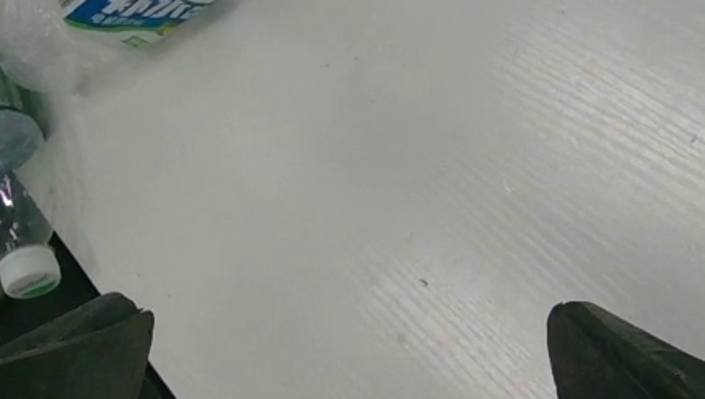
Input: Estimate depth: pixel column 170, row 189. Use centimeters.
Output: 41.3
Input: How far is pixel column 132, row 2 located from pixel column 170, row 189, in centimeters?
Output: 10.6
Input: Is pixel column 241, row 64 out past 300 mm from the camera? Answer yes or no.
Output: yes
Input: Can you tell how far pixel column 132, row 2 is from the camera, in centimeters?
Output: 38.3
